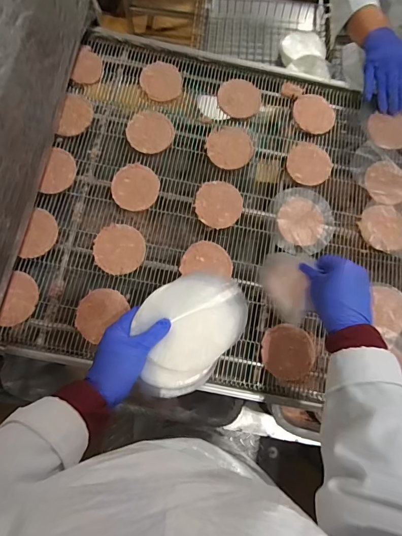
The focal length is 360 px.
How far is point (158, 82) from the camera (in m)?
0.691
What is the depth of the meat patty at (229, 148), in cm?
66.8
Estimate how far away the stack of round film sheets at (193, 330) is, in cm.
47.5
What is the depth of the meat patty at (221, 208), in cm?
63.8
